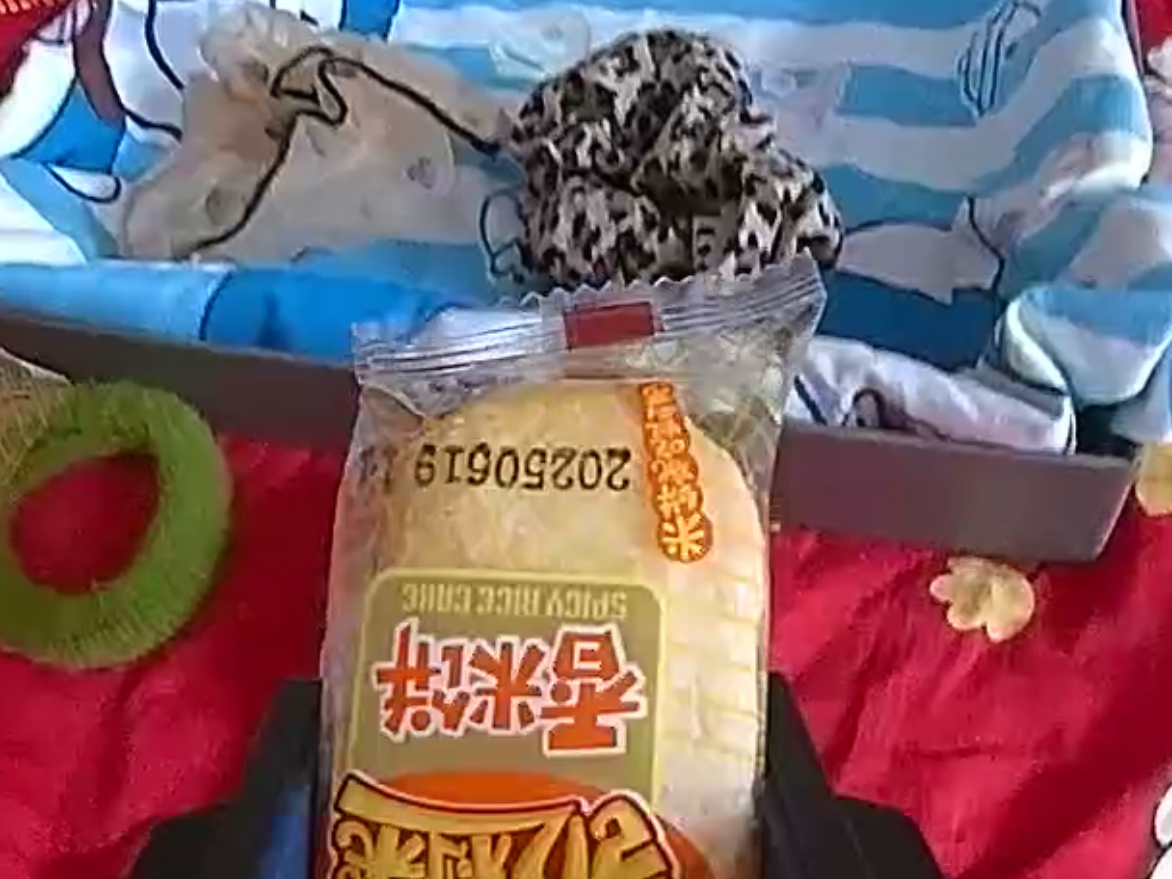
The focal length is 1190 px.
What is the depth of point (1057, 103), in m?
0.257
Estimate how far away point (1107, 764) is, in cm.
19.8
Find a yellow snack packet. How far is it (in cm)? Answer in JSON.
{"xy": [542, 793], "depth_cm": 9.5}
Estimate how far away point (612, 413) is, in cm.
11.0
